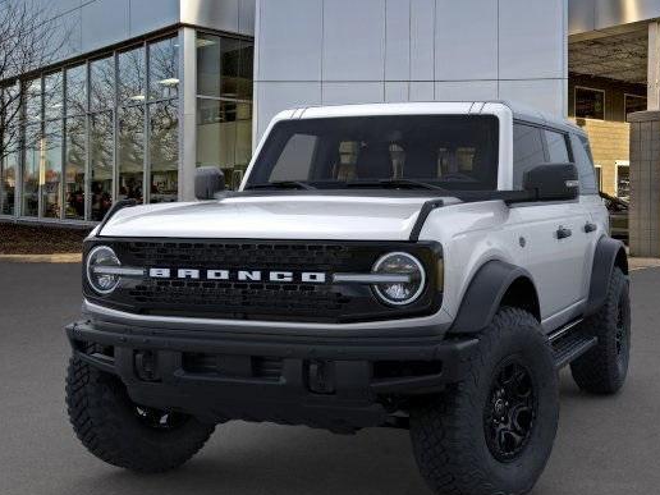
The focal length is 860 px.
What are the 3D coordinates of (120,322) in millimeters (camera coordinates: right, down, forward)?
(-919, 330, 3851)

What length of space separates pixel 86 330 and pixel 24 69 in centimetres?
2100

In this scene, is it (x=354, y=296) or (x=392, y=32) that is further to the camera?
(x=392, y=32)

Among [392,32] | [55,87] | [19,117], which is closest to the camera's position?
[392,32]

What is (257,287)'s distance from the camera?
11.7ft

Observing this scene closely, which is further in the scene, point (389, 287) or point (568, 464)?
point (568, 464)

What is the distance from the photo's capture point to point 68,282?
44.1 ft

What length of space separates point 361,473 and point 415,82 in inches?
570

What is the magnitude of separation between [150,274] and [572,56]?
80.9ft

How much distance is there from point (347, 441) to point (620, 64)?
1009 inches

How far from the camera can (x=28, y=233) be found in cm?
2181

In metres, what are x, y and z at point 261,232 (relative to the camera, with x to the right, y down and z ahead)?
(-0.28, -0.06, 3.56)

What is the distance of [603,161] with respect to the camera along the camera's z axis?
106 ft

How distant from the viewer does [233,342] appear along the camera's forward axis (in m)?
3.51

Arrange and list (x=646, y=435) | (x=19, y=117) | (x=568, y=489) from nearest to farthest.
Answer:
(x=568, y=489) < (x=646, y=435) < (x=19, y=117)

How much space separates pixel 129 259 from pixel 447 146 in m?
1.85

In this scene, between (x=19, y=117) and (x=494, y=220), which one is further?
(x=19, y=117)

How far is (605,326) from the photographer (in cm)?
575

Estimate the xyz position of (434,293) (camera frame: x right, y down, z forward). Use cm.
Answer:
(42, 18, 341)

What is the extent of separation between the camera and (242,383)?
3.48 meters

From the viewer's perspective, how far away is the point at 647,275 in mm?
14682

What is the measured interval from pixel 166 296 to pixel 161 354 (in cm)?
27

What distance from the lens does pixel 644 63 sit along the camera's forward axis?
27.7 meters
